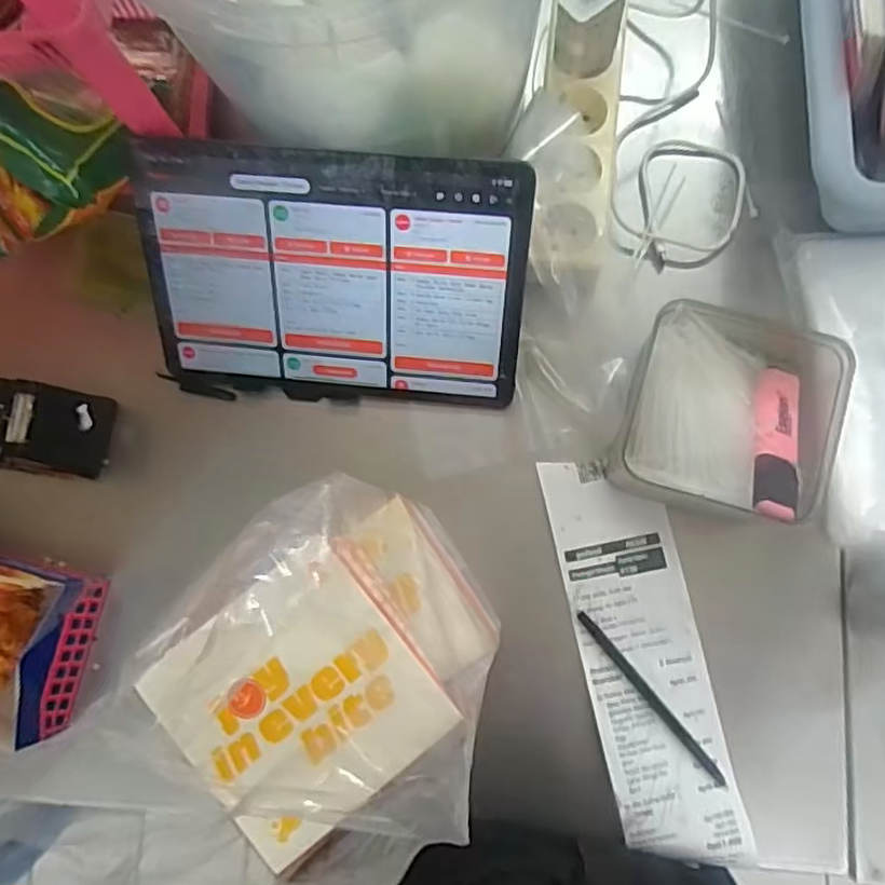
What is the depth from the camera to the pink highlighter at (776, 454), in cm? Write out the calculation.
Edge pixels: (776, 368), (775, 519)
Physical span across the view ≈ 9.1 cm
Span in the image = √((776 − 775)² + (519 − 368)²) = 151 px
Focal length ≈ 690 px
Depth = focal length × physical span / span in the image = 690 × 9.1 / 151 = 41.6 cm
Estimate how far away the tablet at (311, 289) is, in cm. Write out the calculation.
Edge pixels: (146, 267), (526, 285)
Physical span across the view ≈ 25.1 cm
Span in the image = √((526 − 146)² + (285 − 267)²) = 380 px
Depth = focal length × physical span / span in the image = 690 × 25.1 / 380 = 45.6 cm
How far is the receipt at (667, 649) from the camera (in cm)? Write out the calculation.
Edge pixels: (598, 477), (695, 859)
Physical span across the view ≈ 25.9 cm
Span in the image = √((695 − 598)² + (859 − 477)²) = 394 px
Depth = focal length × physical span / span in the image = 690 × 25.9 / 394 = 45.4 cm
